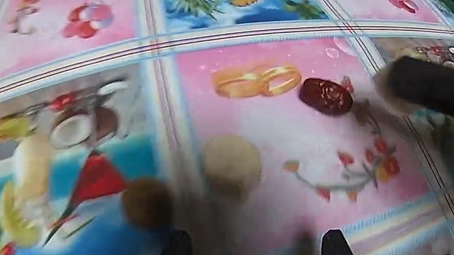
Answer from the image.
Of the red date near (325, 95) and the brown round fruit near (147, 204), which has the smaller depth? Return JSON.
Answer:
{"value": "brown round fruit"}
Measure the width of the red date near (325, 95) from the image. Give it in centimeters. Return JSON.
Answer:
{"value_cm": 2}
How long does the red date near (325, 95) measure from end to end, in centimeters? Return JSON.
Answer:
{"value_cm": 3}
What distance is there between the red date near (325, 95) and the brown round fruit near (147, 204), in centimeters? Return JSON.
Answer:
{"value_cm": 11}
